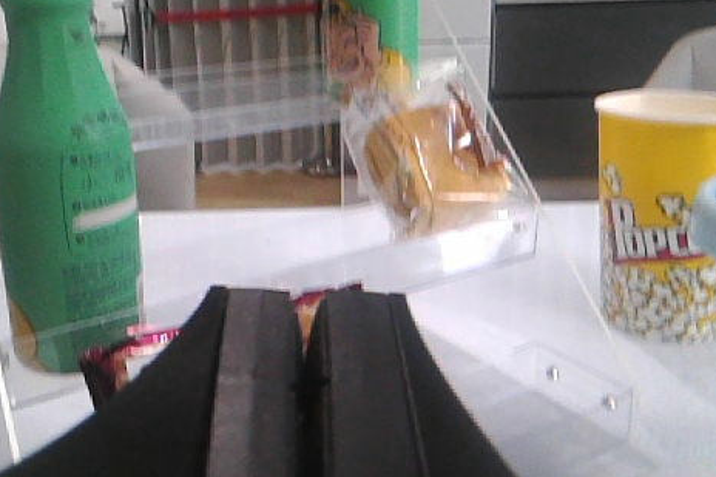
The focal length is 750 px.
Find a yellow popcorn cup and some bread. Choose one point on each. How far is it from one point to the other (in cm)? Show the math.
Yellow popcorn cup: at (673, 215), depth ~ 55.6 cm
Bread: at (432, 162), depth ~ 46.2 cm
Gap across the image ~ 19.4 cm
Depth gap = 55.6 - 46.2 = 9.4 cm
Straight-line distance = sqrt(gap across the image**2 + depth gap**2) = sqrt(19.4**2 + 9.4**2) = 21.6 cm
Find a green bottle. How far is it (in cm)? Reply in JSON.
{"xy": [59, 198], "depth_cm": 34.4}
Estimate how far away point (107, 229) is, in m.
0.358
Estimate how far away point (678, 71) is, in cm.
157.8
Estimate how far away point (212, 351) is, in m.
0.098
